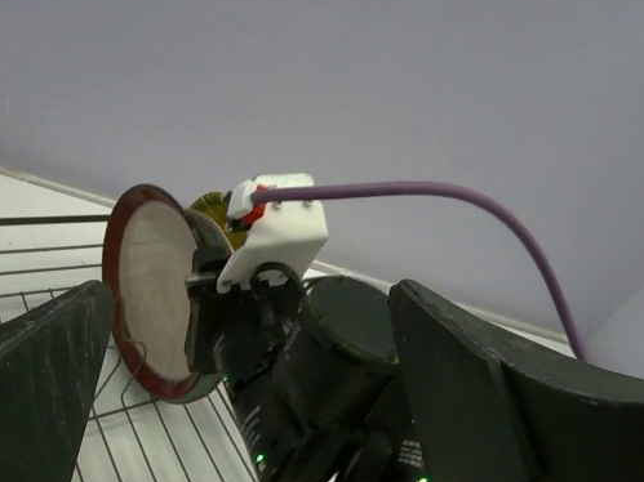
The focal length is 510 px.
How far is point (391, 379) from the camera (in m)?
0.23
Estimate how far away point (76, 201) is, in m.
0.75
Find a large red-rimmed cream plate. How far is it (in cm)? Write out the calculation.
Position in the image: (154, 237)
Endpoints: (152, 393), (172, 197)
Size in pixels = √((172 - 152)² + (393 - 197)²) = 197 px
Physical size ≈ 19.9 cm
Depth = focal length · physical size / size in pixels = 510 · 19.9 / 197 = 51.5 cm
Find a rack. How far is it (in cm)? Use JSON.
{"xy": [161, 469], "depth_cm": 47.5}
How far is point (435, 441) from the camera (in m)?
0.11
